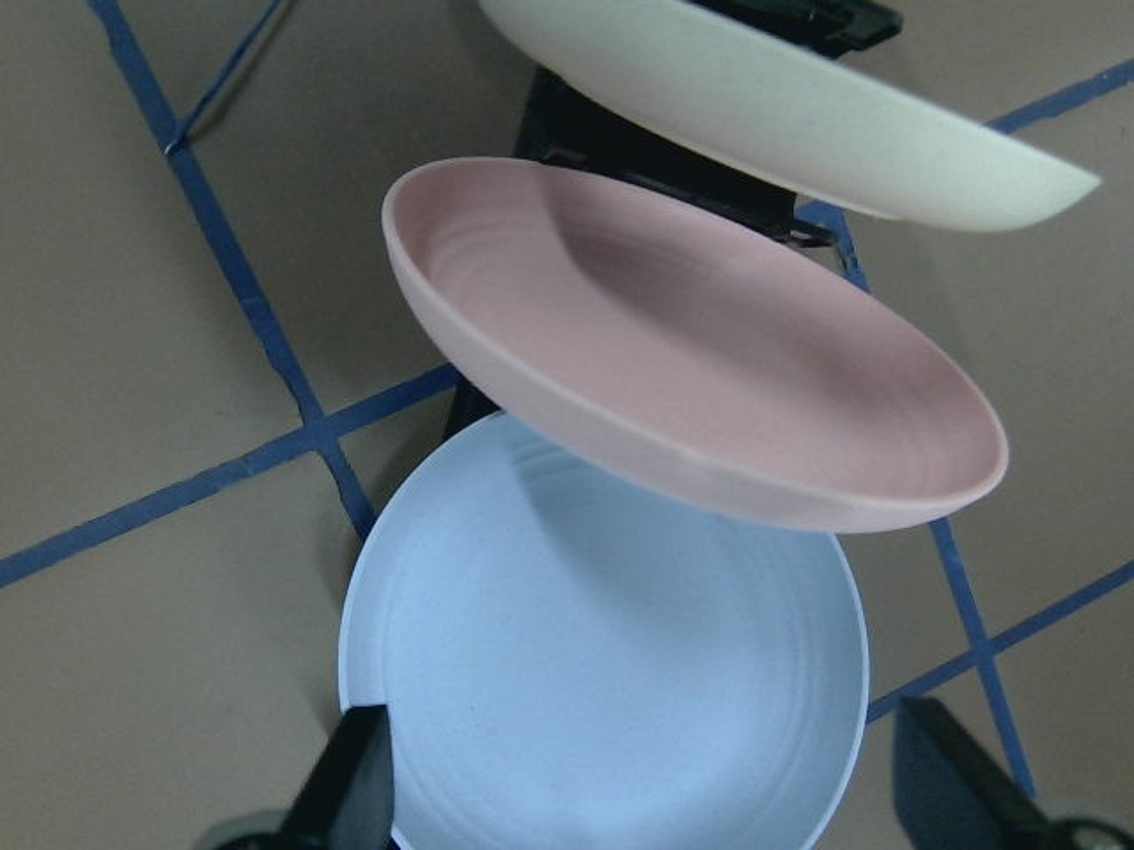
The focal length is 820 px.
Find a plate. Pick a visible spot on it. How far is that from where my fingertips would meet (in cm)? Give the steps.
Where the fingertips would meet: at (635, 721), depth ≈ 16.0 cm
Plate: at (612, 664), depth ≈ 34.4 cm
Ahead = object depth - fingertip depth = 34.4 - 16.0 = 18.4 cm
Right of the fingertips ≈ 0.4 cm
Down from the fingertips ≈ 4.3 cm
Total distance = √(ahead² + right² + down²) = √(18.4² + 0.4² + 4.3²) = 18.9 cm
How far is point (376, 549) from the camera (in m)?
0.31
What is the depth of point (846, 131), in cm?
18.0
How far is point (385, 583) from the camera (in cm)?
31.5
